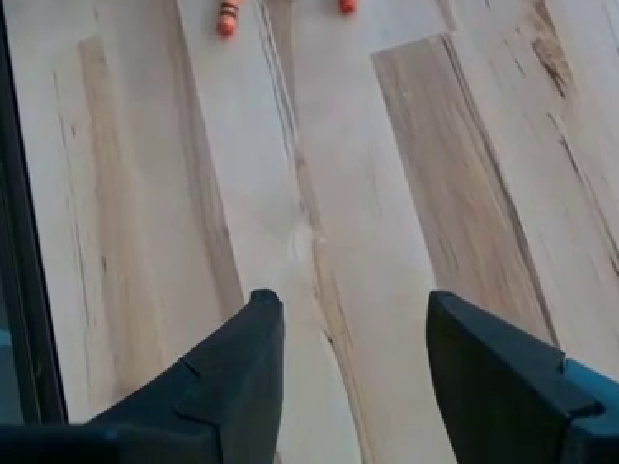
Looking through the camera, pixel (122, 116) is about 27.1 cm away.
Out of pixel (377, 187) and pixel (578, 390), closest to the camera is pixel (578, 390).
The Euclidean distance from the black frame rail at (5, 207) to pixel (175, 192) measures 8.9 cm.
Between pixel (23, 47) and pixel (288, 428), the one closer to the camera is pixel (288, 428).
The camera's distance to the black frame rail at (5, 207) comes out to 27.0 cm.
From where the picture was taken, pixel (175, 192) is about 26.3 cm away.
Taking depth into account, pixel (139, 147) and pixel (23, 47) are 8.9 cm apart.
